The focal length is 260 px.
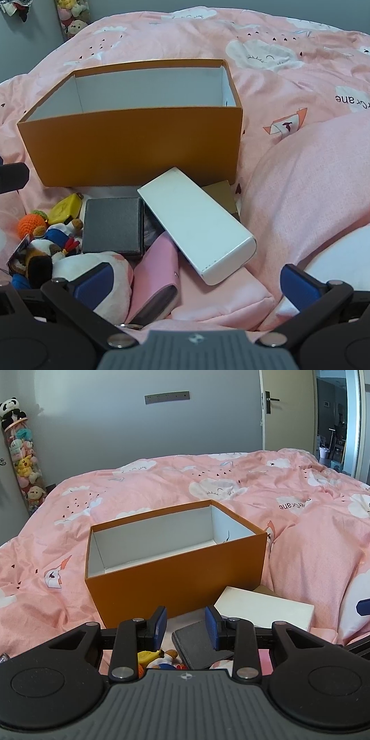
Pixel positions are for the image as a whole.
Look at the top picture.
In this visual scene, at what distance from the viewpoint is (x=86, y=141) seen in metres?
0.32

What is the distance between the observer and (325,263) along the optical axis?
0.19 metres

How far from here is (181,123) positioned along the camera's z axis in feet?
0.99

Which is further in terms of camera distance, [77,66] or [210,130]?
[77,66]

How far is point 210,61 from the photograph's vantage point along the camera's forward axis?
445 millimetres

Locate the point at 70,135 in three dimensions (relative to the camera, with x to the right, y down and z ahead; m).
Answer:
(-0.149, -0.067, 0.310)

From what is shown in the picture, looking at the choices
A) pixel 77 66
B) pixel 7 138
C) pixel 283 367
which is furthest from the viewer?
pixel 77 66

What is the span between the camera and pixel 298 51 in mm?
630

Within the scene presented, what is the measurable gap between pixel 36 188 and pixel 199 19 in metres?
0.67

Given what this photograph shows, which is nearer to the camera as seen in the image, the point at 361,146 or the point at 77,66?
the point at 361,146

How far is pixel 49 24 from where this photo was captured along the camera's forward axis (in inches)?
64.26

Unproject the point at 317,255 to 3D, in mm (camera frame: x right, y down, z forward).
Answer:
(120, 63, 208)

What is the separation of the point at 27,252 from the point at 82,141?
0.16 metres

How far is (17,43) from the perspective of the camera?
1.37 metres

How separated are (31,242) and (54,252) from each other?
0.03 m

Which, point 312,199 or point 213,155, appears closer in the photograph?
point 312,199

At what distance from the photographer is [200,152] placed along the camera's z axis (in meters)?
0.33

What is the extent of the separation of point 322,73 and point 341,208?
1.600 feet

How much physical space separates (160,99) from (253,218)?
1.060 feet

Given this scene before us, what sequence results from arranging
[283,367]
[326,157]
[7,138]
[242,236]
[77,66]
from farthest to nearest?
[77,66]
[7,138]
[326,157]
[242,236]
[283,367]

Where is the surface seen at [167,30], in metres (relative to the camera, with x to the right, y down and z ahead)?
(-0.054, -0.429, 0.626)

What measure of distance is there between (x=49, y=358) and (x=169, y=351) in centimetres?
2.8

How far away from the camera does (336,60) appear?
64.4 centimetres
